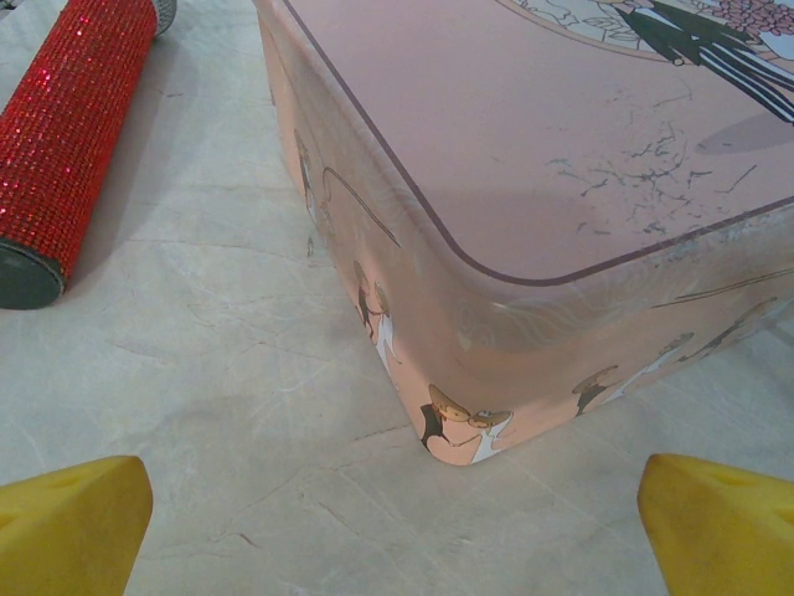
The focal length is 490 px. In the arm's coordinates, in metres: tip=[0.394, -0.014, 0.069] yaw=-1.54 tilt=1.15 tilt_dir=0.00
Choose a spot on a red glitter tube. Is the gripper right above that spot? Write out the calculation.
Red glitter tube: pixel (62, 121)
Spot straight below the gripper: (383, 548)
Gap right in the image ≈ -0.125 m
Gap up in the image ≈ 0.139 m
Image right, in the arm's axes = (cos(yaw), sin(yaw)) = (cos(-1.54), sin(-1.54)) = (0.031, -1.000)
Image up, in the arm's axes = (-sin(yaw), cos(yaw)) = (1.000, 0.031)
Move = gap right × image right + gap up × image up = -0.125 × (0.031, -1.000) + 0.139 × (1.000, 0.031) = (0.135, 0.129) m
Target = tip + move = (0.394, -0.014) + (0.135, 0.129) = (0.529, 0.115) m
Length of the move = √(0.135² + 0.129²) = 0.187 m
Lined up (within 0.02 m)? 0.187 ≥ 0.02, so no
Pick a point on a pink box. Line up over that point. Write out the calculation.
Pink box: pixel (544, 185)
Spot straight below the gripper: (383, 548)
Gap right in the image ≈ 0.027 m
Gap up in the image ≈ 0.043 m
Image right, in the arm's axes = (cos(yaw), sin(yaw)) = (cos(-1.54), sin(-1.54)) = (0.031, -1.000)
Image up, in the arm's axes = (-sin(yaw), cos(yaw)) = (1.000, 0.031)
Move = gap right × image right + gap up × image up = 0.027 × (0.031, -1.000) + 0.043 × (1.000, 0.031) = (0.044, -0.026) m
Target = tip + move = (0.394, -0.014) + (0.044, -0.026) = (0.438, -0.040) m
Length of the move = √(0.044² + (-0.026)²) = 0.051 m
Lined up before the move (within 0.02 m)? 0.051 ≥ 0.02, so no
